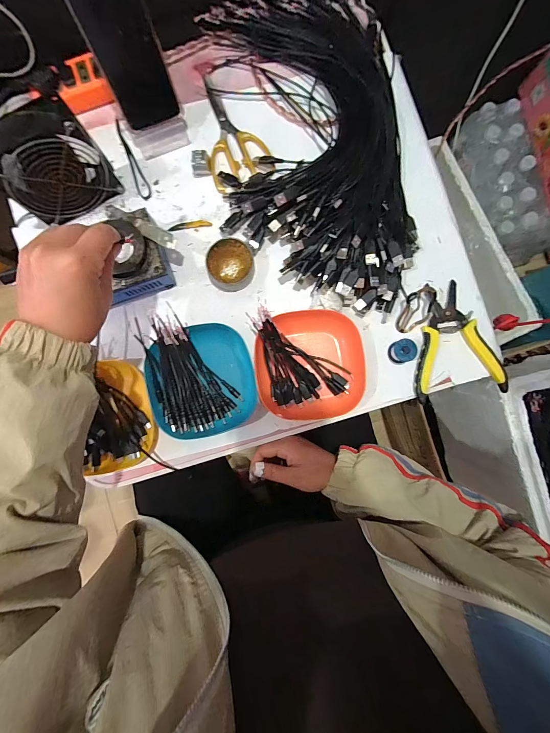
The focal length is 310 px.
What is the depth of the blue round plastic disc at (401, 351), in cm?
40.5
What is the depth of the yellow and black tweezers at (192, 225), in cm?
43.6
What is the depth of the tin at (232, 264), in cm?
42.0
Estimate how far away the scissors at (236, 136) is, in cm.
44.0
